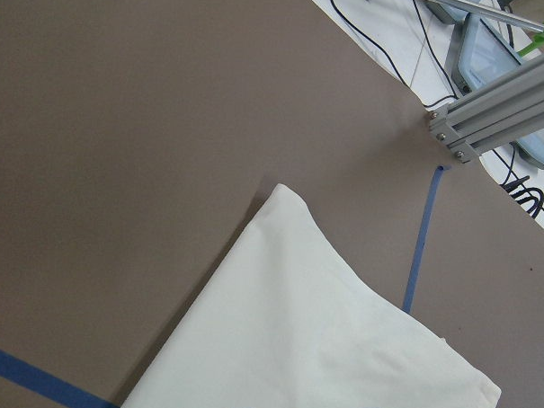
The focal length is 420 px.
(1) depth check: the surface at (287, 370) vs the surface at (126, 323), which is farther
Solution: The surface at (287, 370)
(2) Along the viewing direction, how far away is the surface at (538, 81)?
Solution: 37.7cm
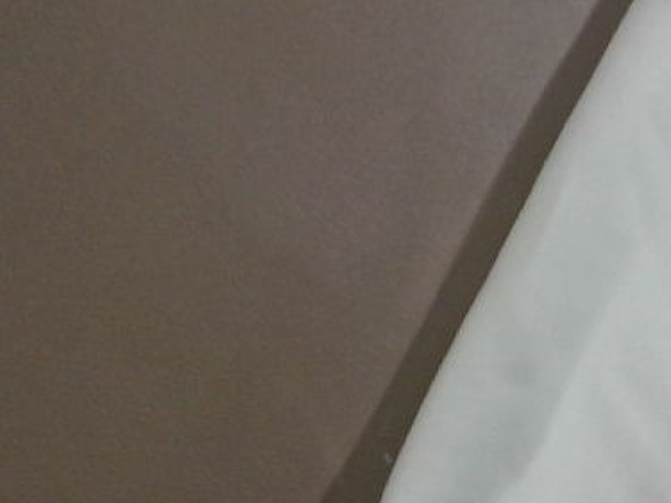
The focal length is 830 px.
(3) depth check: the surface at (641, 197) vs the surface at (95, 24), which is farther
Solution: The surface at (641, 197)
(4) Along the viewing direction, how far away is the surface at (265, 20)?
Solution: 15.4cm
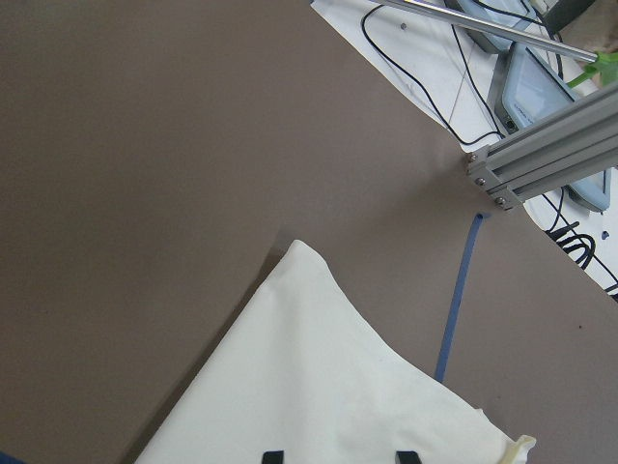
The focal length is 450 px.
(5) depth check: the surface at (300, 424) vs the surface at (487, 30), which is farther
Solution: The surface at (487, 30)
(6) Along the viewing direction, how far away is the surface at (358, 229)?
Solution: 36.0cm
